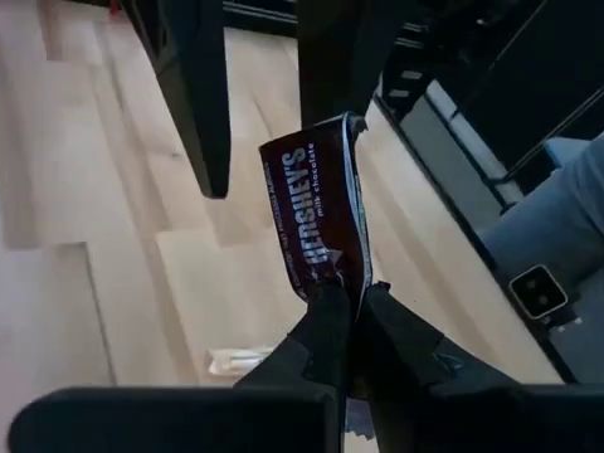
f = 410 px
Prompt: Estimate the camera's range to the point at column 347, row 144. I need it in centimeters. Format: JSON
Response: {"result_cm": 10.3}

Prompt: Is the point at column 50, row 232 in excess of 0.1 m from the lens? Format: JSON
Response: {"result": true}

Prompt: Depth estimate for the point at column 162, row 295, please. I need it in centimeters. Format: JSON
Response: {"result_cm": 27.1}

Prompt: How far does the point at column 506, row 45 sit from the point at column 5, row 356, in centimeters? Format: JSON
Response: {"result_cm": 262.3}

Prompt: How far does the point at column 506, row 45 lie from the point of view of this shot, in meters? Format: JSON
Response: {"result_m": 2.227}

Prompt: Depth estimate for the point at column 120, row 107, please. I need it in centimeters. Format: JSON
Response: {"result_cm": 35.3}

